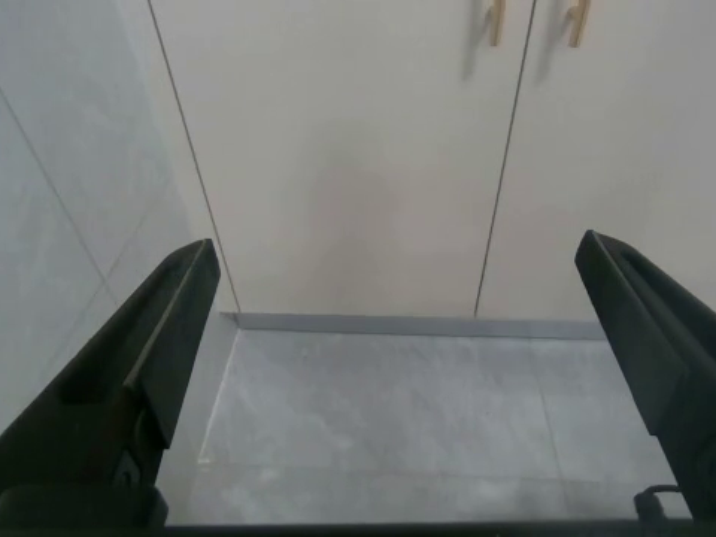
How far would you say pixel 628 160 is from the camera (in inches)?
22.98

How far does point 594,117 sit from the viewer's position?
550mm

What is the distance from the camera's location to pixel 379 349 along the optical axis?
2.850 ft

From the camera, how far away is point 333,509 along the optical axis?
2.224ft

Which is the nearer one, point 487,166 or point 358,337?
point 487,166

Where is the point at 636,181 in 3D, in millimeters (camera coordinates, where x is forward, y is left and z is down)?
(602, -345, -108)

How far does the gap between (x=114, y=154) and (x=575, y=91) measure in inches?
19.49

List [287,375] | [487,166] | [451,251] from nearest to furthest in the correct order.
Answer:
[487,166] < [451,251] < [287,375]

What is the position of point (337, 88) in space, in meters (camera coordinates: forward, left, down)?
(0.547, 0.023, -0.200)

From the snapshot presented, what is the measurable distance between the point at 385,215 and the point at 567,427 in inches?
17.63

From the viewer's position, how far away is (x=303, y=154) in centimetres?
60.5

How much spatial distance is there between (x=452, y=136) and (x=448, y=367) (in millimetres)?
423

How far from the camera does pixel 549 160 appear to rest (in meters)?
0.590

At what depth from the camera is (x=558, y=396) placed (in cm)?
80.2

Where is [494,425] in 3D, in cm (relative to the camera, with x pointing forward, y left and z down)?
(76.7, -21.5, 24.9)

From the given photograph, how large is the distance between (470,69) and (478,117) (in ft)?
0.185

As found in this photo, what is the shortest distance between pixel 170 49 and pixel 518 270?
0.531m

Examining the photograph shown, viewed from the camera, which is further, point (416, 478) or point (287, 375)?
point (287, 375)

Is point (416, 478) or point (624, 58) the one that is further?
point (416, 478)

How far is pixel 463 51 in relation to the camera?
51.0cm

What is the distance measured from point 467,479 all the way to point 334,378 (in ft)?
0.867

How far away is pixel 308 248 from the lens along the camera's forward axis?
706 mm

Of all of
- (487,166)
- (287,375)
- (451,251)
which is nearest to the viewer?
(487,166)
